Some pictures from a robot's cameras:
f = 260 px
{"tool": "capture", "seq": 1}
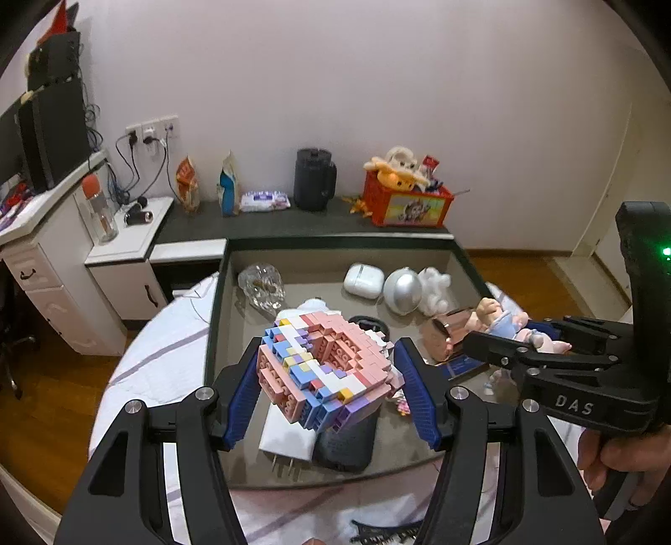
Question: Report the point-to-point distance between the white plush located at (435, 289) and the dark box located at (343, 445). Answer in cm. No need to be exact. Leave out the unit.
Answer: 17

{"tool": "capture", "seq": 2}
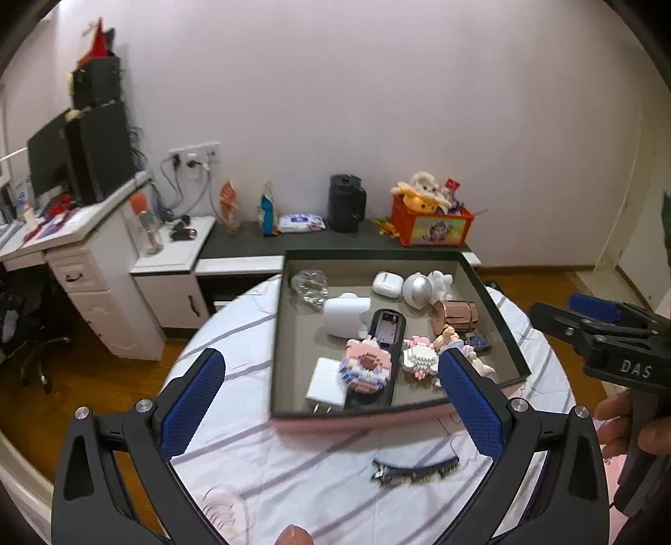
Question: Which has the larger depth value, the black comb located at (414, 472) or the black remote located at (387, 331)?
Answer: black remote

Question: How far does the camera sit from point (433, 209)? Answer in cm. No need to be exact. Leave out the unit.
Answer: 94

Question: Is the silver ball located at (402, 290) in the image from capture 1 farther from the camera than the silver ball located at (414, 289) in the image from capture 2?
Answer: Nope

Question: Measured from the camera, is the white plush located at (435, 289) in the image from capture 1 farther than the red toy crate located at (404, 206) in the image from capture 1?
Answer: Nope

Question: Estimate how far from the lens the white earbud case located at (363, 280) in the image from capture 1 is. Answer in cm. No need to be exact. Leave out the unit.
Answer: 28

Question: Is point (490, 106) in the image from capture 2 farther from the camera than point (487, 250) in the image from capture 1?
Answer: Nope

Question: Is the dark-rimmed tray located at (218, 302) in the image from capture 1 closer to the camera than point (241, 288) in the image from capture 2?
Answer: Yep

